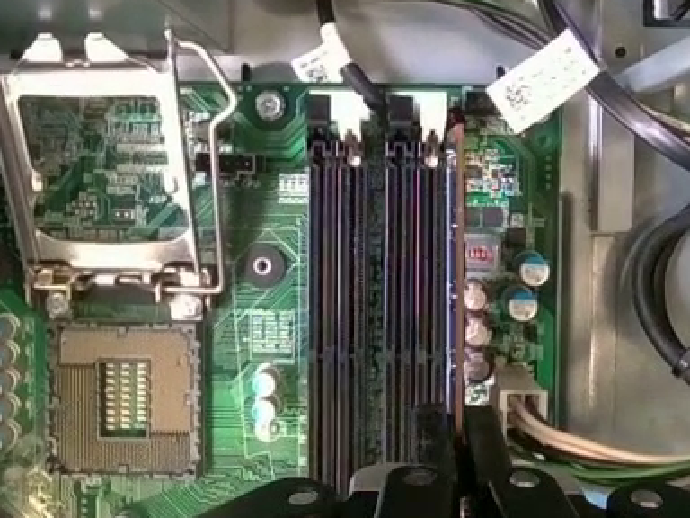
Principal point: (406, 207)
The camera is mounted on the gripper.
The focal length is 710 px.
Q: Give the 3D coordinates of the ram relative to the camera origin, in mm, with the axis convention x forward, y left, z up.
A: (186, -13, -18)
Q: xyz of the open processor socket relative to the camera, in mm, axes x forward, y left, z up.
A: (194, 76, -52)
